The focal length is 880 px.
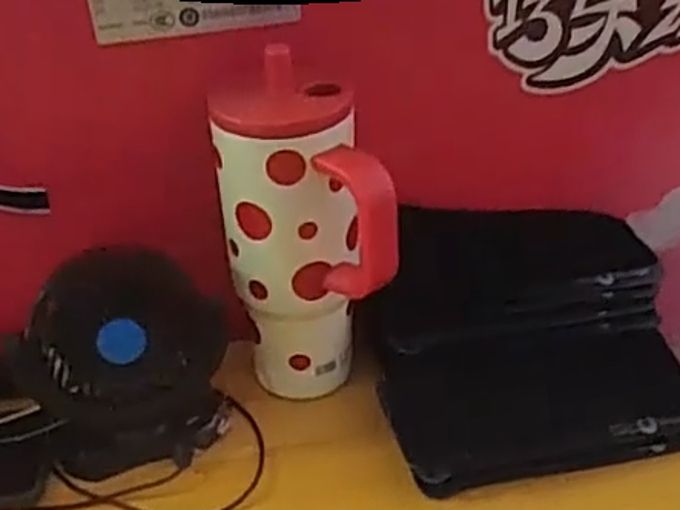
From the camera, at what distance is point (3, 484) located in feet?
1.808

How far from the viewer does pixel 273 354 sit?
59.4 centimetres

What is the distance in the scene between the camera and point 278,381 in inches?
23.56

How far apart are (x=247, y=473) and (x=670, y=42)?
0.406m

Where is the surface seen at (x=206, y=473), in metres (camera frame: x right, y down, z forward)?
(-0.084, 0.138, 0.555)

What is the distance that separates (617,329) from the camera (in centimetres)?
62.9

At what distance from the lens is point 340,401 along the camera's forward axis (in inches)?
23.75

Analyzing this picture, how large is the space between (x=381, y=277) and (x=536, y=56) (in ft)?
0.645

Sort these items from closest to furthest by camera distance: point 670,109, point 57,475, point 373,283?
point 373,283, point 57,475, point 670,109

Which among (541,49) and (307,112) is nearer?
(307,112)

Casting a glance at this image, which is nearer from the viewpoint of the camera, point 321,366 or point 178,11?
point 178,11

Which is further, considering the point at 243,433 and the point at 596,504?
the point at 243,433

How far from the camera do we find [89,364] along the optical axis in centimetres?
55.2

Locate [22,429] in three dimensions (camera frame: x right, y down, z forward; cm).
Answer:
(-20.2, 11.1, 56.2)

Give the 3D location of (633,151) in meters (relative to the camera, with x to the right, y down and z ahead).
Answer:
(0.222, -0.078, 0.667)

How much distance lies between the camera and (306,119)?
51.4 cm

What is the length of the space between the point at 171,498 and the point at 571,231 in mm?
366

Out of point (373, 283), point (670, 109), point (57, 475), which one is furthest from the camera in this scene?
point (670, 109)

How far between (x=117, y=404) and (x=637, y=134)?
0.421 m

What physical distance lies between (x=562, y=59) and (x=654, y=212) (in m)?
0.172

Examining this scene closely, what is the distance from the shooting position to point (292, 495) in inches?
21.37

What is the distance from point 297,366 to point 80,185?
0.608ft

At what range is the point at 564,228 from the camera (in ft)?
2.294
